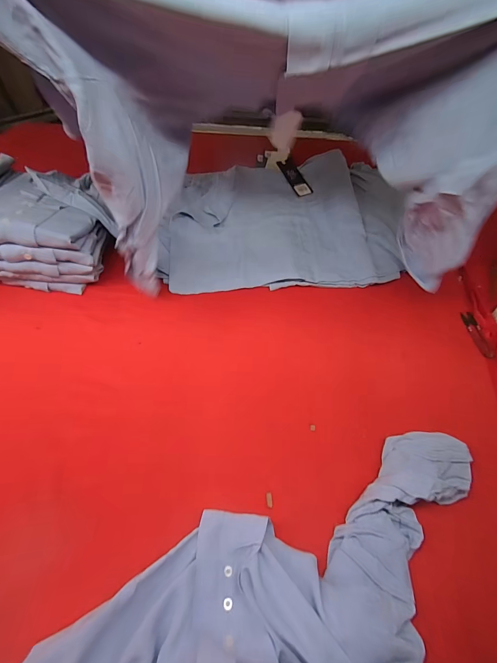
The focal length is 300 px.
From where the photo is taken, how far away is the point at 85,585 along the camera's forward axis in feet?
1.288

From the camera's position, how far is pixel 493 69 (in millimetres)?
306

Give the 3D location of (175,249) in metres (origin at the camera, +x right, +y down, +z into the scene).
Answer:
(-0.153, -0.171, 0.619)

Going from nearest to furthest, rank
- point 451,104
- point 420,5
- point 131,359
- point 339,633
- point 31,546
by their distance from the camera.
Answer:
point 420,5
point 339,633
point 451,104
point 31,546
point 131,359

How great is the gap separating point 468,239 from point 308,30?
1.093 feet

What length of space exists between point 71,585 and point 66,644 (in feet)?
0.253

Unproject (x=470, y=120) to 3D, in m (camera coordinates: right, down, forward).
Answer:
(0.248, -0.236, 0.331)

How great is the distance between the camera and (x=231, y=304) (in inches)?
23.37

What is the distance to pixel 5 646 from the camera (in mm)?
338

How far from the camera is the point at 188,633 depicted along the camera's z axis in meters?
0.323

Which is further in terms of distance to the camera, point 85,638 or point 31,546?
point 31,546

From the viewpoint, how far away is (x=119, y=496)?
45.2 cm

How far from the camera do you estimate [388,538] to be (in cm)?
37.7

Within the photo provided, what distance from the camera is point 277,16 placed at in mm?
245

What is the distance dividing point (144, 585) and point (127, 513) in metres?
0.121

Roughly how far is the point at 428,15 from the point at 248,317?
442 mm

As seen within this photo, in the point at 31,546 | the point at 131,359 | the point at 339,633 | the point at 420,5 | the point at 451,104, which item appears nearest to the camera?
the point at 420,5

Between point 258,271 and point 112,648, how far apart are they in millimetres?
575

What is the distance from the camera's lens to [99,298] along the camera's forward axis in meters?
0.572

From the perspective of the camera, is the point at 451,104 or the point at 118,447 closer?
the point at 451,104

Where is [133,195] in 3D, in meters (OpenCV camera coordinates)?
(-0.153, -0.181, 0.394)

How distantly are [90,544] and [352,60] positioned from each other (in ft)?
2.136

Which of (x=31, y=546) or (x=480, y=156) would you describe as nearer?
(x=480, y=156)
